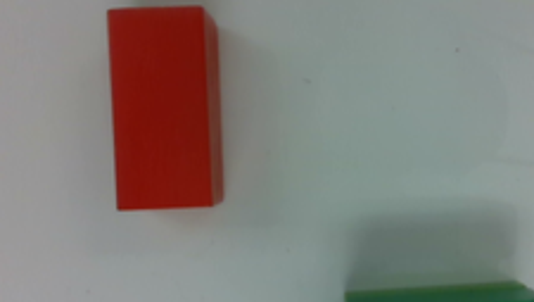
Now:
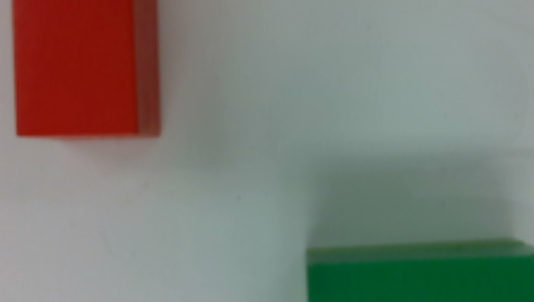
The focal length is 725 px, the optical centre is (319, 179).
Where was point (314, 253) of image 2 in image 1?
[352, 296]
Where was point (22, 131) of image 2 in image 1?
[121, 206]
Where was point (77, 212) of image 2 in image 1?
[156, 265]
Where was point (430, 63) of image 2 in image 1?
[446, 137]
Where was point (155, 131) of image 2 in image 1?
[220, 199]
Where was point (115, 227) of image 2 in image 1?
[187, 276]
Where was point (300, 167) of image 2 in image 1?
[339, 225]
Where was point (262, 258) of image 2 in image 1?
[308, 300]
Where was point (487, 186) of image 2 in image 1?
[495, 238]
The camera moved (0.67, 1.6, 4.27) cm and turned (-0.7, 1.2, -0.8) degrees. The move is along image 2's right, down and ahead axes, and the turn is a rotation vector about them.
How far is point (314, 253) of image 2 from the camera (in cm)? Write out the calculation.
In image 1: (352, 296)
Lens distortion: small
Without the rotation = (352, 296) rotated by (0.7, -1.2, 0.8) degrees = (335, 287)
Shift in y = 287 - 253 = 34 px
Pixels from centre = 287 - 179 = 108 px
Depth = (focal length * move down - pixels from centre * move ahead) / shift = (725 * 1.6 - 108 * 4.27) / 34 = (1160 - 461.16) / 34 = 698.84 / 34 = 20.6 cm
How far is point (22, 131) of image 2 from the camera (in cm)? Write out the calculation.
In image 1: (121, 206)
Lens distortion: small
Without the rotation = (121, 206) rotated by (0.7, -1.2, 0.8) degrees = (104, 194)
Shift in x = 104 - 22 = 82 px
Pixels from centre = 104 - 319 = -215 px
Depth = (focal length * move right - pixels from centre * move ahead) / shift = (725 * 0.67 - (-215) * 4.27) / 82 = (485.75 - (-918.05)) / 82 = 1403.8 / 82 = 17.1 cm
